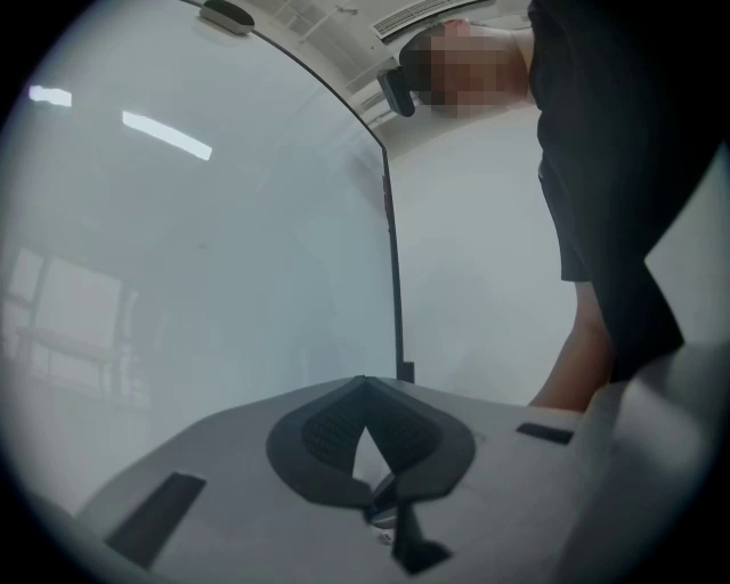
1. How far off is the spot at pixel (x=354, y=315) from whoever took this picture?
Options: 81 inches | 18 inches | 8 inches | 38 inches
8 inches
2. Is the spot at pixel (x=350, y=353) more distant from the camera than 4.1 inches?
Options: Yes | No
Yes
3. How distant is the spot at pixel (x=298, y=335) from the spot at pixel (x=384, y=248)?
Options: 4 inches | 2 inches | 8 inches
8 inches
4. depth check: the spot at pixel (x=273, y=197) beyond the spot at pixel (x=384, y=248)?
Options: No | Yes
No
